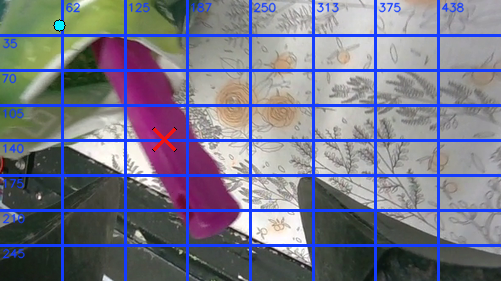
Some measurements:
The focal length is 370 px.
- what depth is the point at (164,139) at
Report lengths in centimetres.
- 17.2 centimeters
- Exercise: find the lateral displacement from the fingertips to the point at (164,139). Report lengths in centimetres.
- 2.1 centimeters to the left
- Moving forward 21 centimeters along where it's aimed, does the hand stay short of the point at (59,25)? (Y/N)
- N
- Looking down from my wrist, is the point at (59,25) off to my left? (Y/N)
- Y
